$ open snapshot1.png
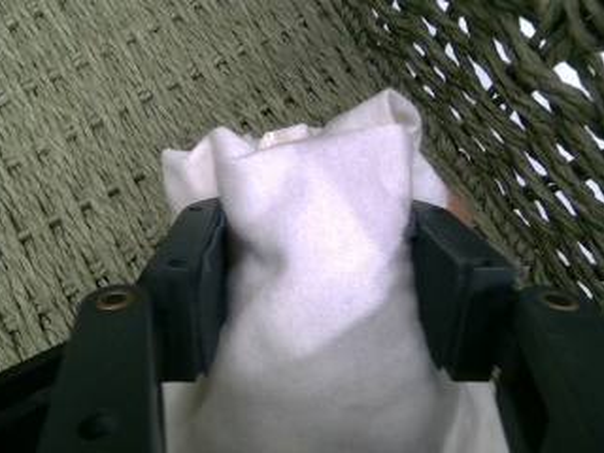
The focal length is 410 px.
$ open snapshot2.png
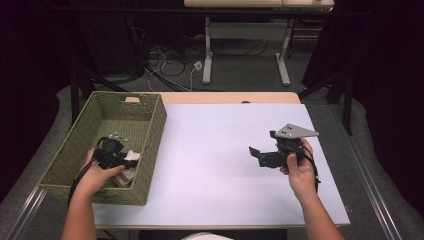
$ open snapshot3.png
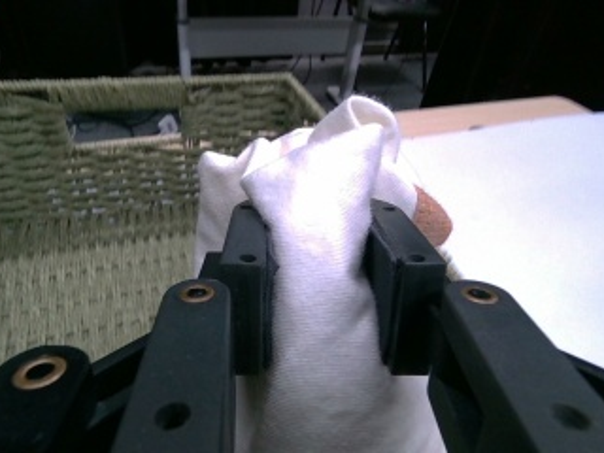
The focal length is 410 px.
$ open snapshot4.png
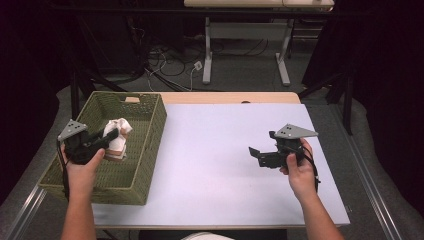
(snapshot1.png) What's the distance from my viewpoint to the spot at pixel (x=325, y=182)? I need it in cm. roughly 9.5 cm
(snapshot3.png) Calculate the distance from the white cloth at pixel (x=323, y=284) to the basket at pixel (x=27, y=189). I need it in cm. roughly 30.1 cm
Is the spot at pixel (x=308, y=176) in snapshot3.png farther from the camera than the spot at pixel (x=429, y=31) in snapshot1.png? no
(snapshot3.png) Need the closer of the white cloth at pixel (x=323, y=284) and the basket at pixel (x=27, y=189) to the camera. the white cloth
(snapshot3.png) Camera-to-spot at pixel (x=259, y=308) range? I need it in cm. roughly 7.9 cm
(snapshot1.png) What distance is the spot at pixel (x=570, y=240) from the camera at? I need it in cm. roughly 12.0 cm
